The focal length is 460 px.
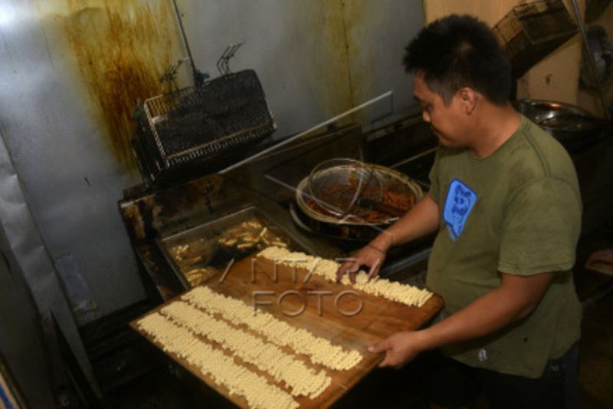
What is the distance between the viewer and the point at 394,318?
1644 mm

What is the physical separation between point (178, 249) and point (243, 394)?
152cm

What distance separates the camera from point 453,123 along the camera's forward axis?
1.52m

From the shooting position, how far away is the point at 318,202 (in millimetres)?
2848

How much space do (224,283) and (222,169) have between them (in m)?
1.17

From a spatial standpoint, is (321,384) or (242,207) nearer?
(321,384)

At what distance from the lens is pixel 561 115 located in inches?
157

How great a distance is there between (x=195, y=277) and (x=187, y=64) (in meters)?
1.52

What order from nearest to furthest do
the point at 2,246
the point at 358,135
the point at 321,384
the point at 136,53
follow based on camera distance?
the point at 321,384, the point at 2,246, the point at 136,53, the point at 358,135

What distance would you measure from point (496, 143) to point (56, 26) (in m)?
2.58

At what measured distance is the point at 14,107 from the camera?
2.73m

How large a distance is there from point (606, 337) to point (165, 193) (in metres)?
3.29

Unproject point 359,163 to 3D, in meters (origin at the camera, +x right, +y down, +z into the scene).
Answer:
(0.37, -0.29, 3.20)

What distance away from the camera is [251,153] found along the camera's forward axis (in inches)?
128

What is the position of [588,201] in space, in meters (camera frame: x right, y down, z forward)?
(2.26, -0.02, 3.67)

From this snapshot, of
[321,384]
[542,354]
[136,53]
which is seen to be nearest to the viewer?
[321,384]

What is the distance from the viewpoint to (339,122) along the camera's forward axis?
12.7ft

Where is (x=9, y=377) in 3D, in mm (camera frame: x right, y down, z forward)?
(-896, 523, 1383)

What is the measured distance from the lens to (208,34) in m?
3.15

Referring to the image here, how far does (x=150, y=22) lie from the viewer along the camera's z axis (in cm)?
296

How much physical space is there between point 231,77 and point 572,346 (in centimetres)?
214

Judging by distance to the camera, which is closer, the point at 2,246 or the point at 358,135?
the point at 2,246
